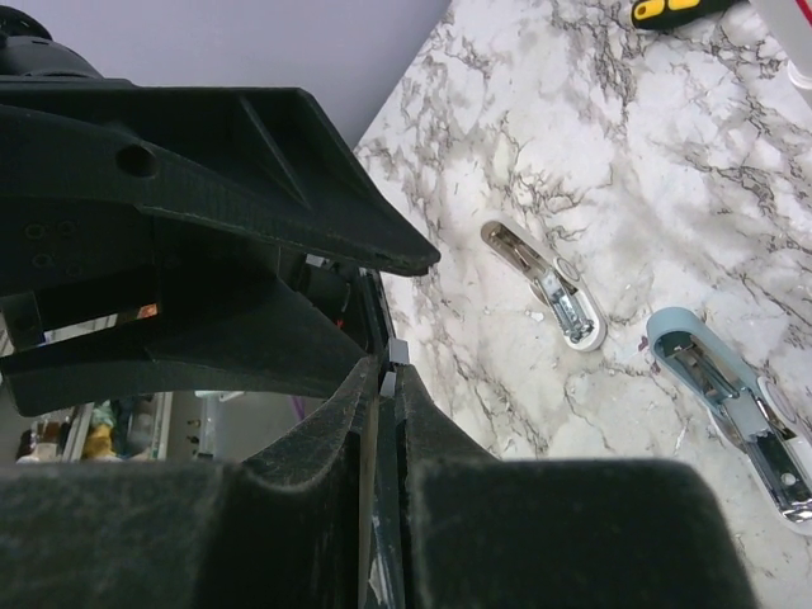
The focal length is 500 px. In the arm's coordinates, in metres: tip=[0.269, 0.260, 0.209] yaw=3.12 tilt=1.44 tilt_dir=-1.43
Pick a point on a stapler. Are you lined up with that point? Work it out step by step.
Stapler: at (751, 412)
Where the gripper would land, going straight down: (695, 454)
Offset right in the picture ≈ 0.039 m
Offset up in the picture ≈ 0.010 m
Picture right, in the arm's axes = (cos(yaw), sin(yaw)) = (cos(3.12), sin(3.12)) = (-1.000, 0.022)
Picture up, in the arm's axes = (-sin(yaw), cos(yaw)) = (-0.022, -1.000)
Move = offset right × picture right + offset up × picture up = 0.039 × (-1.000, 0.022) + 0.010 × (-0.022, -1.000) = (-0.039, -0.009) m
New position = tip + move = (0.269, 0.260) + (-0.039, -0.009) = (0.230, 0.251) m
Length of the move = √((-0.039)² + (-0.009)²) = 0.040 m
Lined up (within 0.02 m)? 0.040 ≥ 0.02, so no
